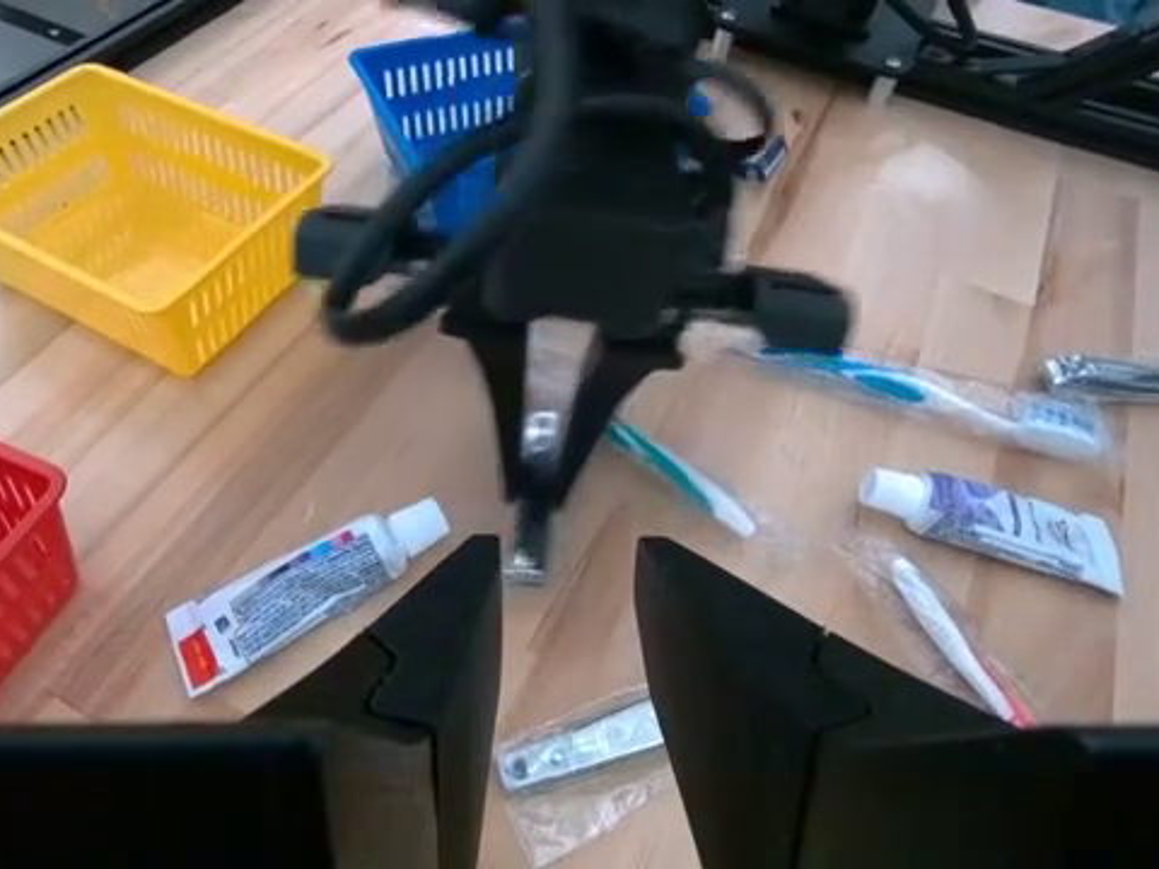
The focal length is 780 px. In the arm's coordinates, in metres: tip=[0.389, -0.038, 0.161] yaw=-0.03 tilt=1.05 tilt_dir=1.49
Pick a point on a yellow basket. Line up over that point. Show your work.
Yellow basket: pixel (117, 196)
Where the gripper would land: (488, 853)
Offset right in the image ≈ -0.198 m
Offset up in the image ≈ 0.301 m
Image right, in the arm's axes = (cos(yaw), sin(yaw)) = (cos(-0.03), sin(-0.03)) = (1.000, -0.030)
Image up, in the arm's axes = (-sin(yaw), cos(yaw)) = (0.030, 1.000)
Move = offset right · image right + offset up · image up = -0.198 · (1.000, -0.030) + 0.301 · (0.030, 1.000) = (-0.189, 0.307) m
Target = tip + move = (0.389, -0.038) + (-0.189, 0.307) = (0.200, 0.269) m
Length of the move = √((-0.189)² + 0.307²) = 0.361 m
Lined up before the move (within 0.02 m)? 0.361 ≥ 0.02, so no
